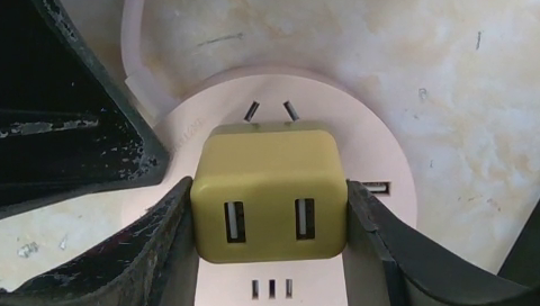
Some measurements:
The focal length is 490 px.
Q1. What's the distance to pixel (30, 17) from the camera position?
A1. 11.1 cm

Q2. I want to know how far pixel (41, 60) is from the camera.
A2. 11.8 cm

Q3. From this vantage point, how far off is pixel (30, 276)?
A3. 21.4 cm

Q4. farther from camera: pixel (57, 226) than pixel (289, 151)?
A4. yes

